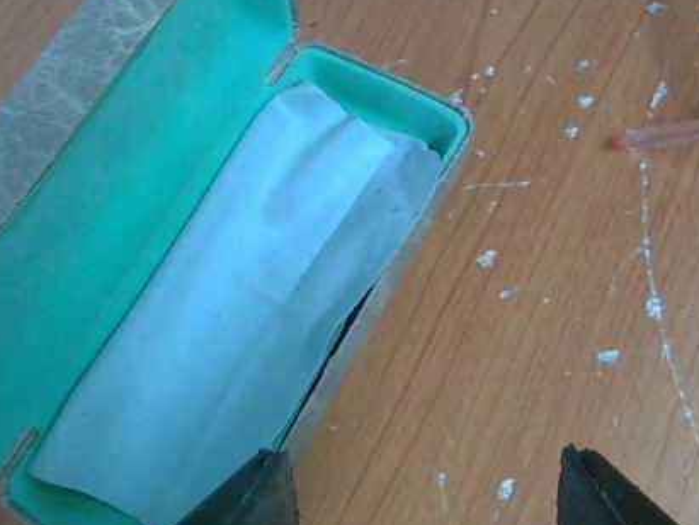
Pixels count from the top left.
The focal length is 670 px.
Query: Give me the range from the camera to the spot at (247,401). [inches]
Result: approximately 7.8 inches
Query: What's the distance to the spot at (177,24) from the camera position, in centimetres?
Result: approximately 16.1 centimetres
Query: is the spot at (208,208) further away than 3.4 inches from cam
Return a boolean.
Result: true
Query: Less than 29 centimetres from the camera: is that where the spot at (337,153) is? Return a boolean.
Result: true
